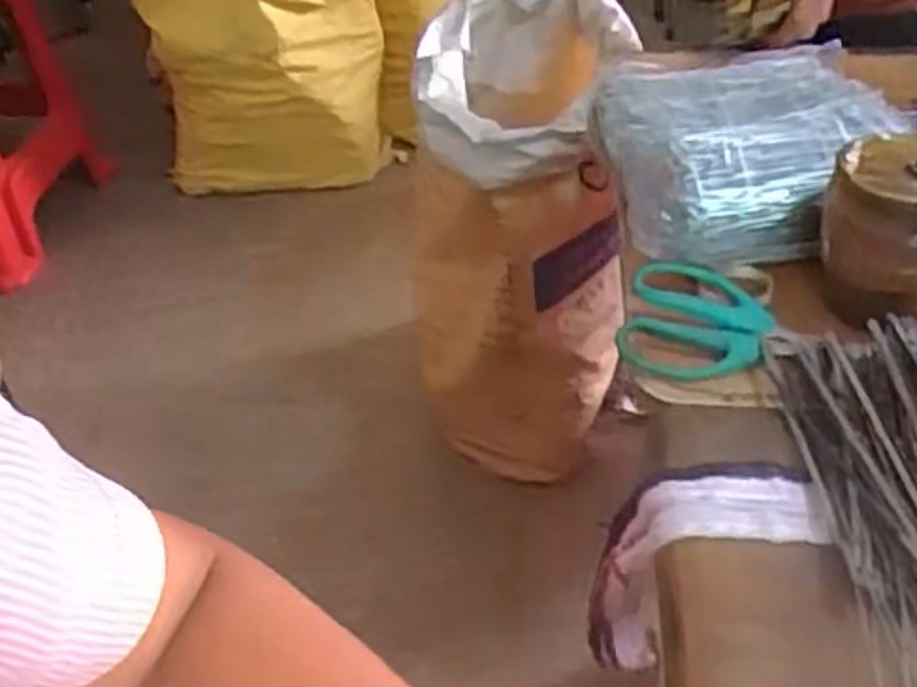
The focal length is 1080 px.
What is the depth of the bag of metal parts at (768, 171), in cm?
81.0
